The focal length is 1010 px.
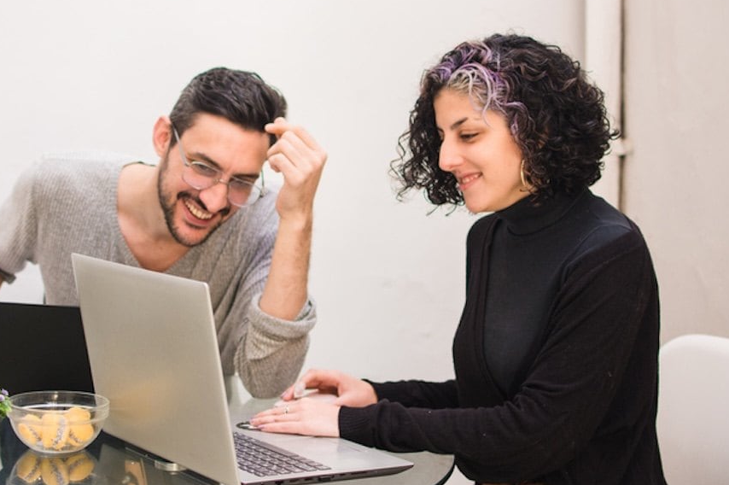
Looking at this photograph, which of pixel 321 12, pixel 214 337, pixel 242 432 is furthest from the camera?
pixel 321 12

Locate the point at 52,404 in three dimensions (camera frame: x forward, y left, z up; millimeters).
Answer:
(1623, 505, -262)

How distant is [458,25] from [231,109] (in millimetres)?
1359

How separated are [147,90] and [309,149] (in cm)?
108

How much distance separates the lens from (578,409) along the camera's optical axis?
1.63 meters

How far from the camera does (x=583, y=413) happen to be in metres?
1.63

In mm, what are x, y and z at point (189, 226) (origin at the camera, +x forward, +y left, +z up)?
(2261, 393, 35)

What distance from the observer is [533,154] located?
1803 millimetres

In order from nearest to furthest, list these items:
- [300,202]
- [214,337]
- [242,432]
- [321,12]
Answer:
1. [214,337]
2. [242,432]
3. [300,202]
4. [321,12]

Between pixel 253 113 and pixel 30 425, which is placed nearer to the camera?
pixel 30 425

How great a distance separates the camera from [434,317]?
11.1 ft

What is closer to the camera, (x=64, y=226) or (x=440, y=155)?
(x=440, y=155)

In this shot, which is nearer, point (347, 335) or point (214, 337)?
point (214, 337)

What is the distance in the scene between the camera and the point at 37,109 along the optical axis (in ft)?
9.54

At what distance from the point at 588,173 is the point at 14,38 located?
1808 mm

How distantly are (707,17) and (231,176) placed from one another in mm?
1475

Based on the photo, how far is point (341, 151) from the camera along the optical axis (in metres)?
3.24

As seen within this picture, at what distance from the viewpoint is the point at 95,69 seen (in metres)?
2.96

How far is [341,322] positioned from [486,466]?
1.63 m

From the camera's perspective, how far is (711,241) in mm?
2816

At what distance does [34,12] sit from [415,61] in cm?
120

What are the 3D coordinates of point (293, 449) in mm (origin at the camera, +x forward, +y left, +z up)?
(1596, 112, -324)

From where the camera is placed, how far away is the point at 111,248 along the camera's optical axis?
237 cm
